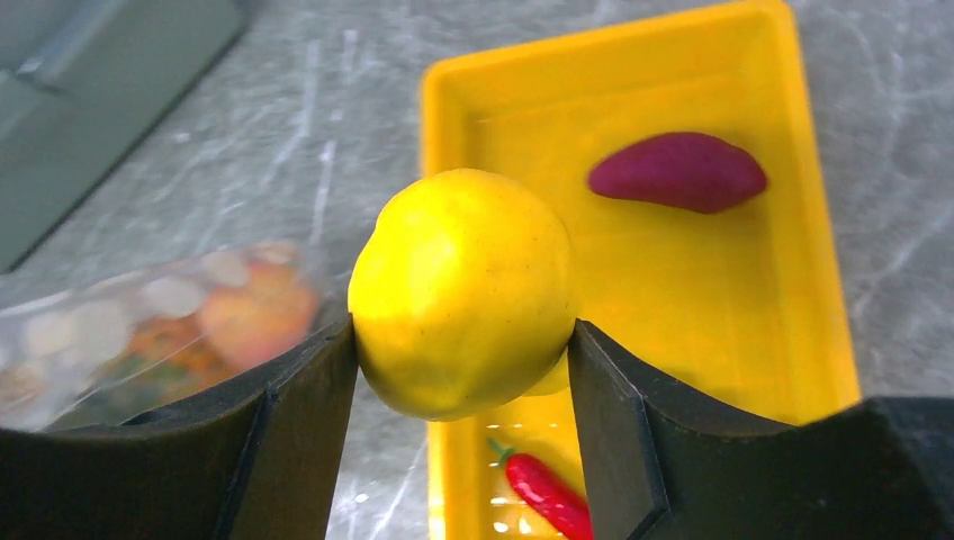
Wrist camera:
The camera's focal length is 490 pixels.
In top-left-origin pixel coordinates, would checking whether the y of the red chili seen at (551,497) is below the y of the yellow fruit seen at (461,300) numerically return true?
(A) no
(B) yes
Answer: A
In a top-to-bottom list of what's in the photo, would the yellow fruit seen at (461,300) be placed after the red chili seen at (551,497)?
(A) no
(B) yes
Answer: A
